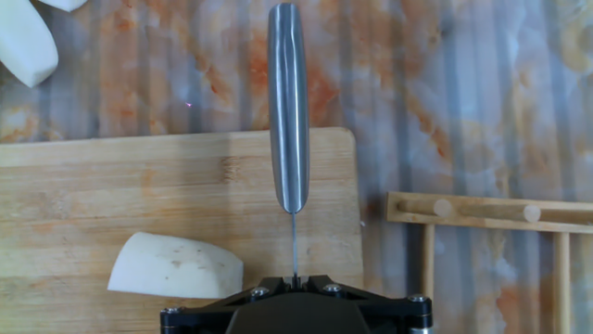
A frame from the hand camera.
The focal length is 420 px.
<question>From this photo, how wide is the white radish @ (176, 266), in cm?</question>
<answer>4 centimeters</answer>
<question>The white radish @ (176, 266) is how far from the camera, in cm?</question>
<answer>27 centimeters</answer>
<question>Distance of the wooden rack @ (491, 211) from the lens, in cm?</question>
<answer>30 centimeters</answer>
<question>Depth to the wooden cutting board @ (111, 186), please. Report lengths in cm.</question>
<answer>31 centimeters</answer>
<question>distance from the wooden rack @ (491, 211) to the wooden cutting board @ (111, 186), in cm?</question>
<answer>28 centimeters</answer>
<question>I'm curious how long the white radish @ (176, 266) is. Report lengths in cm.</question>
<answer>8 centimeters</answer>
